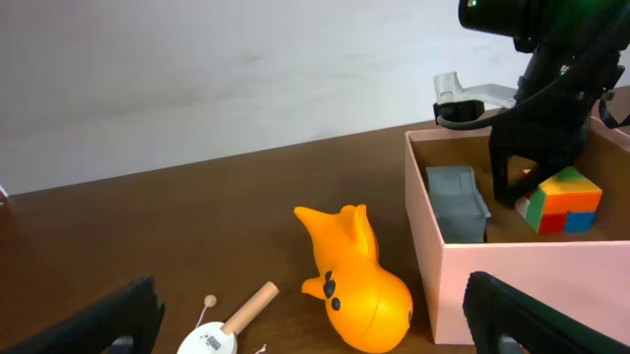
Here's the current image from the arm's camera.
Prompt: The spot at x=55, y=107 or the spot at x=181, y=269: which one is nearer the camera?
Response: the spot at x=181, y=269

Prompt: What is the depth value of the spot at x=539, y=28?
Response: 265mm

Prompt: which one is more distant the spot at x=443, y=15 or the spot at x=607, y=210
Response: the spot at x=443, y=15

